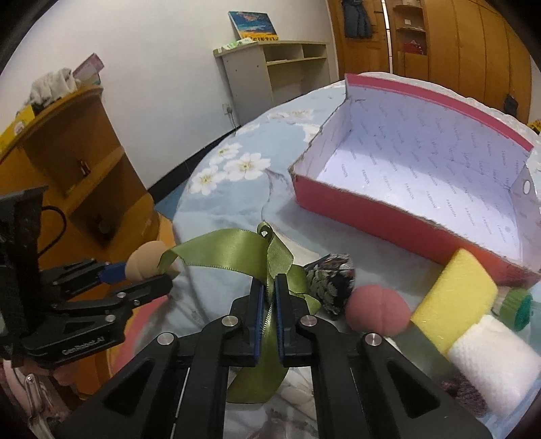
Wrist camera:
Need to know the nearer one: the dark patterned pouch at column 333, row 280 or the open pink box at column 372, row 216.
the dark patterned pouch
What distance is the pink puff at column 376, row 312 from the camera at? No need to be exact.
about 0.11 meters
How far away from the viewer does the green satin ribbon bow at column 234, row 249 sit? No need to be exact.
about 0.12 meters
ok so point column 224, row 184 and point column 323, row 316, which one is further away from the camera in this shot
point column 224, row 184
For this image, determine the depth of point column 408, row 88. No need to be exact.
about 0.16 meters
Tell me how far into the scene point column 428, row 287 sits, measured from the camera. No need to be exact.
about 0.13 meters
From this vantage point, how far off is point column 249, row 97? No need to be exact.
about 1.27 meters
